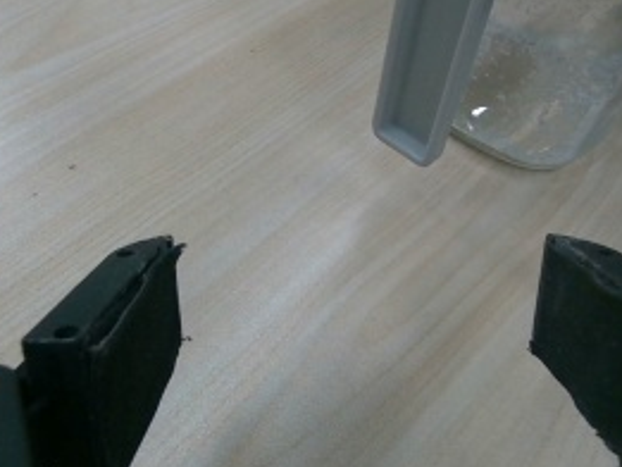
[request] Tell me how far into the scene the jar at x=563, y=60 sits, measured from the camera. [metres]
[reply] 0.144
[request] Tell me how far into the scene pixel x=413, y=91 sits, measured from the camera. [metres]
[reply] 0.142
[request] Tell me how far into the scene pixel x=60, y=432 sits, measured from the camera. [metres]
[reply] 0.066
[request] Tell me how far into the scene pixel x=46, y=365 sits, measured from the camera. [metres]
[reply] 0.064
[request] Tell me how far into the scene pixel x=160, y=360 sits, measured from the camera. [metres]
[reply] 0.088
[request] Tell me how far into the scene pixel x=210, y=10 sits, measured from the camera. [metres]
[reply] 0.234
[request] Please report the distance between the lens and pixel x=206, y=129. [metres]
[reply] 0.190
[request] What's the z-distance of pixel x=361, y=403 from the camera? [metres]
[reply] 0.134
